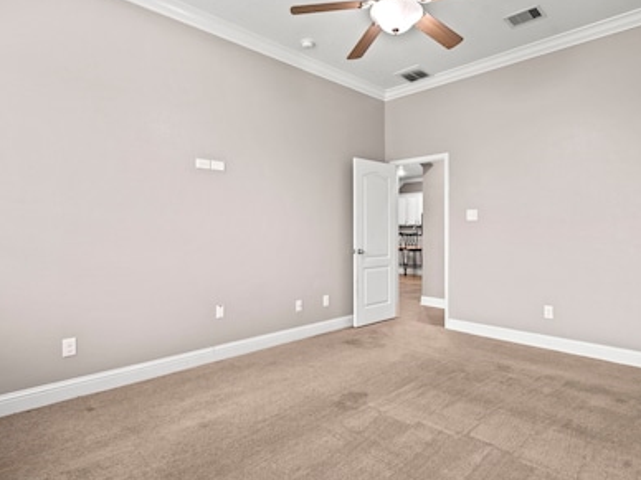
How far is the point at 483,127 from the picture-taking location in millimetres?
4570

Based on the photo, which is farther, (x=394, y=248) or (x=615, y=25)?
(x=394, y=248)

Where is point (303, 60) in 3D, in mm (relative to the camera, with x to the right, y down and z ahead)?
(-173, -1967, 4500)

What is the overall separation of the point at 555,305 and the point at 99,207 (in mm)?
4186

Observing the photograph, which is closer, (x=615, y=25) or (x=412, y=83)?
(x=615, y=25)

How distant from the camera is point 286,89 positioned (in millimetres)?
4414

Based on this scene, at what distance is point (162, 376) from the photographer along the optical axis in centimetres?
344

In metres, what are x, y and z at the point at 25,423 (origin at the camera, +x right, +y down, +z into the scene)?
(-1.82, 1.14, 2.67)

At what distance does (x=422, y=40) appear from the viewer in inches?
159

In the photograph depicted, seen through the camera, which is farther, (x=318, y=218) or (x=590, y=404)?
(x=318, y=218)

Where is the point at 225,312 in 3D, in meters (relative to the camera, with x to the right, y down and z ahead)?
(-0.87, 0.68, 3.90)

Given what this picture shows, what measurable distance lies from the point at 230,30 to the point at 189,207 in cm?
171

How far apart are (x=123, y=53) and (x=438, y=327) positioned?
4.27 metres

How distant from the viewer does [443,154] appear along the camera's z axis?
4.92 m

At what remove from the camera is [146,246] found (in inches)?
134

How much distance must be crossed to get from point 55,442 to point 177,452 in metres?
0.74

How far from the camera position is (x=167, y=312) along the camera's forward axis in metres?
3.52

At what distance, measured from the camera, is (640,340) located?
3.48m

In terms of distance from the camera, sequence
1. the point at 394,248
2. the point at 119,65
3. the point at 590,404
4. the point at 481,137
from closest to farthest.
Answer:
the point at 590,404 → the point at 119,65 → the point at 481,137 → the point at 394,248

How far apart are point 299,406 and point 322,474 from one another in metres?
0.80

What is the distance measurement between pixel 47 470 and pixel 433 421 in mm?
2115

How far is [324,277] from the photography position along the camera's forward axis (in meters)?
4.81

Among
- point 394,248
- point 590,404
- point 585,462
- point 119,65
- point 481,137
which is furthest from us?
point 394,248
